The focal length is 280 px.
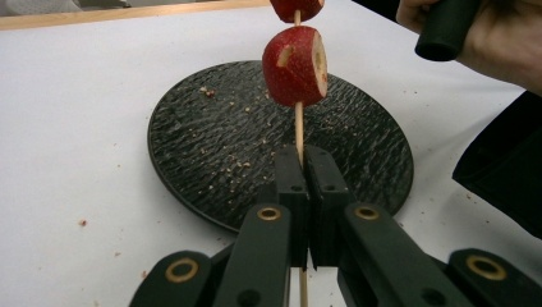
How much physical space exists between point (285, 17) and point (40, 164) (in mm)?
196

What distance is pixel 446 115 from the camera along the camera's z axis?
313 millimetres

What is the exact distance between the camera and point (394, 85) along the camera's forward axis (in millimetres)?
346

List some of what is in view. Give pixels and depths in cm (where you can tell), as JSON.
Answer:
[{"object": "skewer", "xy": [298, 128]}, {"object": "plate", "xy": [211, 159], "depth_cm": 20.3}]

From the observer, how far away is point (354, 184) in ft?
0.672

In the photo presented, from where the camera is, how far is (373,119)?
256 mm

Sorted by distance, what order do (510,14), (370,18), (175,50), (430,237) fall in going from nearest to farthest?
(510,14) < (430,237) < (175,50) < (370,18)

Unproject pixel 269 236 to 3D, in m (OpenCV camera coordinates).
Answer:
(-0.001, 0.019, 0.063)

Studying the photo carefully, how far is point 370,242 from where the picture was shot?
60 millimetres

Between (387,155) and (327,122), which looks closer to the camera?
(387,155)

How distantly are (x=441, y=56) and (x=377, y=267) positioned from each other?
0.523 ft

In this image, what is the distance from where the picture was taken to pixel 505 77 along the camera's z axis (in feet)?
0.489

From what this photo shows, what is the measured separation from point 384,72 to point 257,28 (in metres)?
0.191

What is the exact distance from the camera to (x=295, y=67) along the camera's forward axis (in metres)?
0.097

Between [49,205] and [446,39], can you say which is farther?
[49,205]

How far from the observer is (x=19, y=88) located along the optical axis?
248mm

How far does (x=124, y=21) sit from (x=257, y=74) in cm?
22.3

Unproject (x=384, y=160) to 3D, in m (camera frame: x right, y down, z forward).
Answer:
(0.090, 0.005, 0.222)
